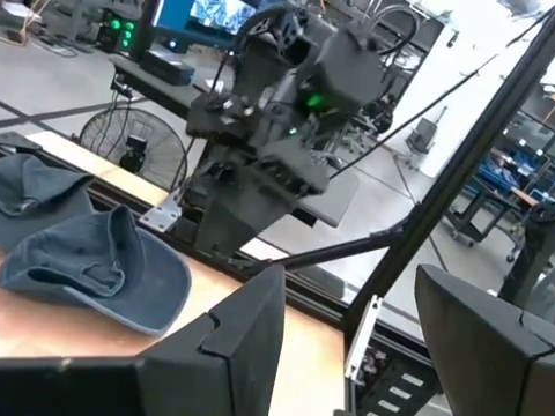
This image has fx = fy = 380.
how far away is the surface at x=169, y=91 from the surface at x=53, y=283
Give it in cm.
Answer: 73.8 cm
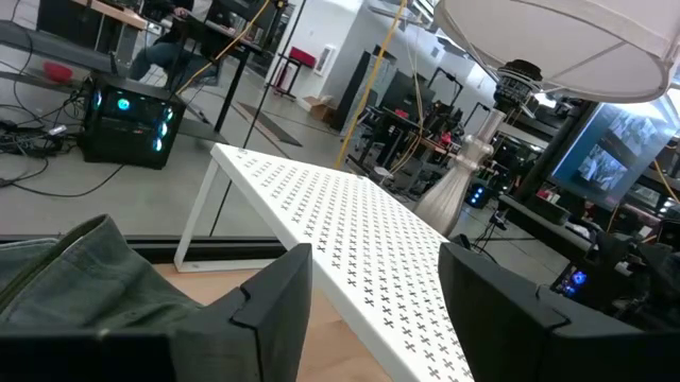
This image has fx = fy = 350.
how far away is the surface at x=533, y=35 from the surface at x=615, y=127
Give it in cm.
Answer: 98.9 cm
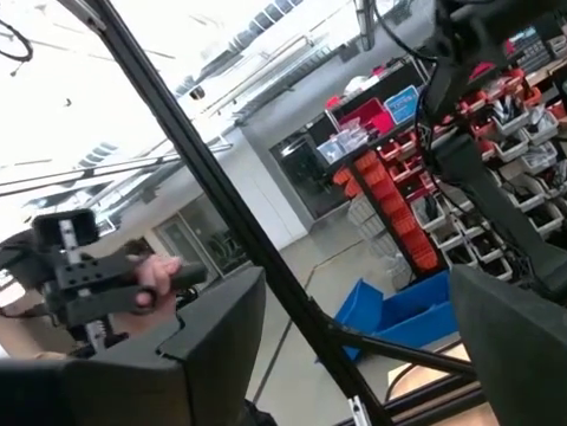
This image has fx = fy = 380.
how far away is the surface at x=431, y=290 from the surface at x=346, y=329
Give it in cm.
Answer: 199.3 cm
